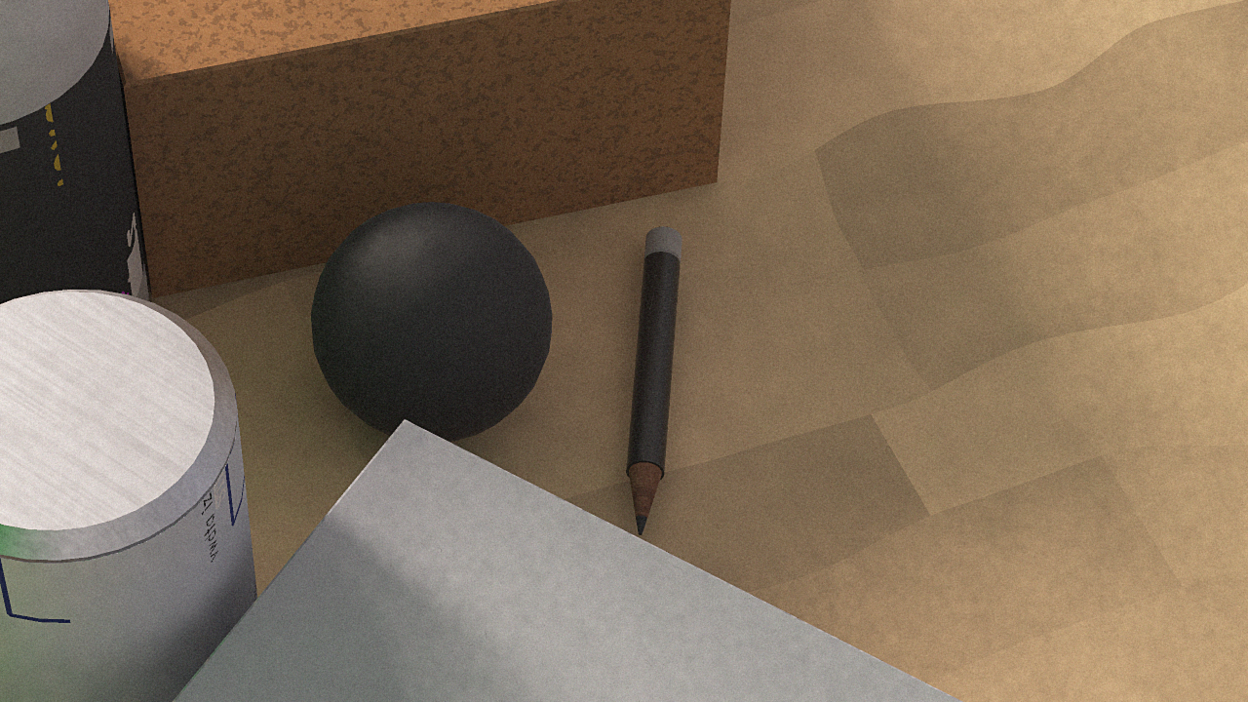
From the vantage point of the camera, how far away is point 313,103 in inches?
29.38

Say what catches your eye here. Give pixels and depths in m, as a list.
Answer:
- pen (653, 369): 0.763 m

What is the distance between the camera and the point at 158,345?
618 mm

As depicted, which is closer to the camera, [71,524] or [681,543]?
[71,524]

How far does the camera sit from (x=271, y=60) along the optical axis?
2.399 feet

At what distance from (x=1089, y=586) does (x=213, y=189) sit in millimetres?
228

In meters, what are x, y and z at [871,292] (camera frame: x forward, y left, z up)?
(0.792, -0.062, 0.015)

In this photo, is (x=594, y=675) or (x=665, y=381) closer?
(x=594, y=675)

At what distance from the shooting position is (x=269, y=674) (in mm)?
611

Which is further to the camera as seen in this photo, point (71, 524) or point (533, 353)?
point (533, 353)

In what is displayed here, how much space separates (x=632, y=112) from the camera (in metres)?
0.78

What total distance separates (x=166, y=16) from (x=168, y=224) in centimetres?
5.4

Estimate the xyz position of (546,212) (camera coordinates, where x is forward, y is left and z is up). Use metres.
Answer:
(0.801, 0.020, 0.035)

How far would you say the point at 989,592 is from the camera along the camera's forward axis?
28.96 inches

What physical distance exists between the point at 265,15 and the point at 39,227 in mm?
75

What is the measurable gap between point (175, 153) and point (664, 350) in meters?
0.13

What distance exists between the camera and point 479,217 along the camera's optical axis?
2.414ft

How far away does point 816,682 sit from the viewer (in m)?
0.61
